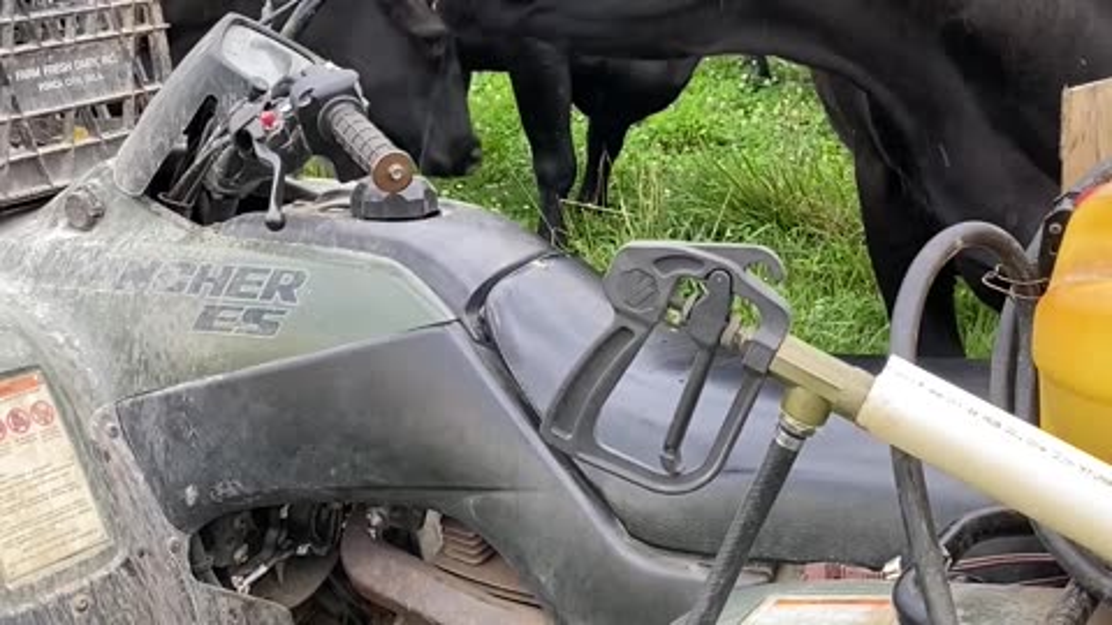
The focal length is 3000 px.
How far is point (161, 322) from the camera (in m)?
2.548
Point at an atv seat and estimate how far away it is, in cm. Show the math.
Pixel: (642, 413)
Endpoints: (485, 315), (944, 524)
Apparent span = √((944 − 485)² + (524 − 315)²) = 504 px
Real span ≈ 40.7 cm
Depth = focal length × real span / apparent span = 3000 × 40.7 / 504 = 242.3 cm
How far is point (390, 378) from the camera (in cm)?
247.1
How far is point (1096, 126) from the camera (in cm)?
272.1
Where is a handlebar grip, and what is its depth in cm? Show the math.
Pixel: (369, 146)
Endpoints: (330, 107), (406, 186)
Apparent span = √((406 − 330)² + (186 − 107)²) = 110 px
Real span ≈ 9.3 cm
Depth = focal length × real span / apparent span = 3000 × 9.3 / 110 = 253.6 cm
